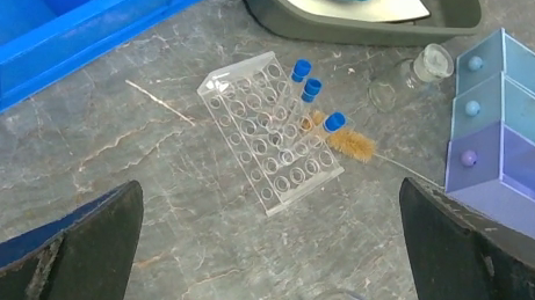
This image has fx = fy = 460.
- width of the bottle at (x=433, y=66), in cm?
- 3.8 cm
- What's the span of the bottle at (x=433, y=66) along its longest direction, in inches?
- 3.8 in
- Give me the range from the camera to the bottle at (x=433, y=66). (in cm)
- 45.4 cm
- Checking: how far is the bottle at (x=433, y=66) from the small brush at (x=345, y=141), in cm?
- 11.6 cm
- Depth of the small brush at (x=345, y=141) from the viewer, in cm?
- 45.5 cm
